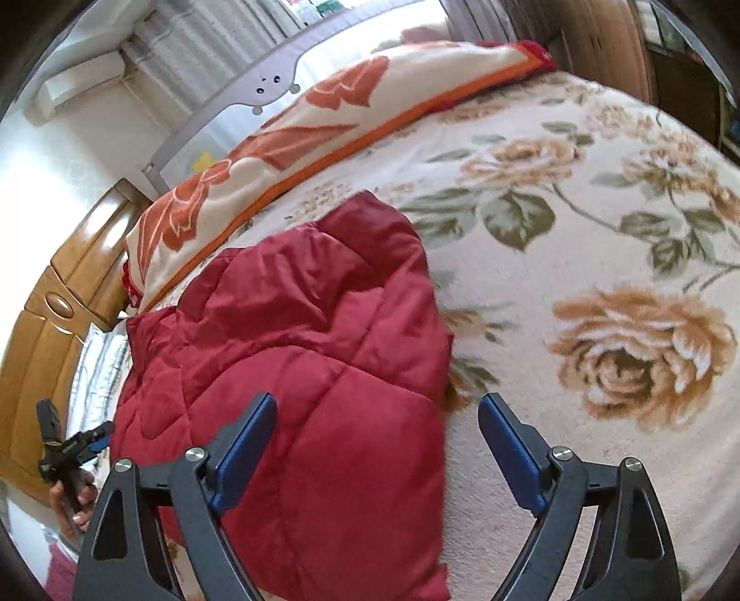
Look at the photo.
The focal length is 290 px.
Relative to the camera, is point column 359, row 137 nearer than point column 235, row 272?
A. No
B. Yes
A.
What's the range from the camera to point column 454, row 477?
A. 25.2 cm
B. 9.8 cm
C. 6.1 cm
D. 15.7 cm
D.
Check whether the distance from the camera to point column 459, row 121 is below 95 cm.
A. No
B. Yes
B.
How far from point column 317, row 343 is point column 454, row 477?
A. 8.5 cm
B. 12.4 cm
B.
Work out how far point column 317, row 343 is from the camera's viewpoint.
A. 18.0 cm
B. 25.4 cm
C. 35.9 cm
A.
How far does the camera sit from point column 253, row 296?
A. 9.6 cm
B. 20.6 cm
B.
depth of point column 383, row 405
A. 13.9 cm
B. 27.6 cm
A.
